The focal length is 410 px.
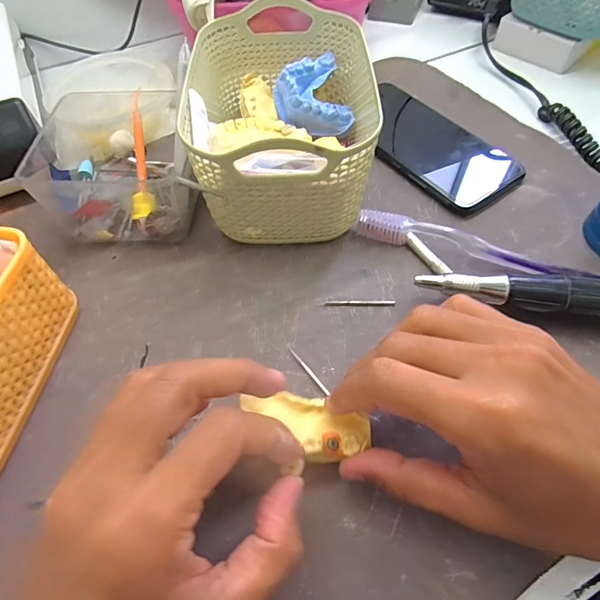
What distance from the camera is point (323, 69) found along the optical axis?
1.041 ft

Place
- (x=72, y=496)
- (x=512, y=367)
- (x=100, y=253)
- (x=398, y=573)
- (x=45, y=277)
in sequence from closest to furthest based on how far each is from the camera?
(x=72, y=496)
(x=512, y=367)
(x=398, y=573)
(x=45, y=277)
(x=100, y=253)

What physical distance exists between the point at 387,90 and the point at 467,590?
38.0 centimetres

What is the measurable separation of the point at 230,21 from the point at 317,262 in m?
0.195

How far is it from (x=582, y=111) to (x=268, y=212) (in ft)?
1.355

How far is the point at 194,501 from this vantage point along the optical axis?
0.414 ft

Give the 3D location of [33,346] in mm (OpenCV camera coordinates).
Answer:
(-146, 25, 225)

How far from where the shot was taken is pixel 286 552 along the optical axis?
15.0cm

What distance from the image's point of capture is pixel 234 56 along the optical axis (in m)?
0.324

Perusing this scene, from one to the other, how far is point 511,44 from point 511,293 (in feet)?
1.070

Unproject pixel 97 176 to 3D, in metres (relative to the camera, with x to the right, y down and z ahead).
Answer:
(-0.153, -0.093, 0.309)

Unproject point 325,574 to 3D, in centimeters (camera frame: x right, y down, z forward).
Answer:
(1.1, 12.4, 18.5)

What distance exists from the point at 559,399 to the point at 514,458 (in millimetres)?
28

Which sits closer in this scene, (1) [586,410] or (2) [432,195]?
(1) [586,410]

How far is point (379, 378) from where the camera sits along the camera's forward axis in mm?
159

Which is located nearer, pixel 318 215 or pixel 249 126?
pixel 318 215

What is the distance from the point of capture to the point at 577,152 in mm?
329

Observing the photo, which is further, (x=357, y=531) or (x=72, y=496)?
(x=357, y=531)

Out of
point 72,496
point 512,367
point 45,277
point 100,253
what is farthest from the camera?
point 100,253

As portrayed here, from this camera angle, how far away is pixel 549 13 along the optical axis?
377 mm

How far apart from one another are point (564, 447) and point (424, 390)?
0.048m

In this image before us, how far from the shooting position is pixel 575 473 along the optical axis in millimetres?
138

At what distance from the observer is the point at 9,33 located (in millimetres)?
342
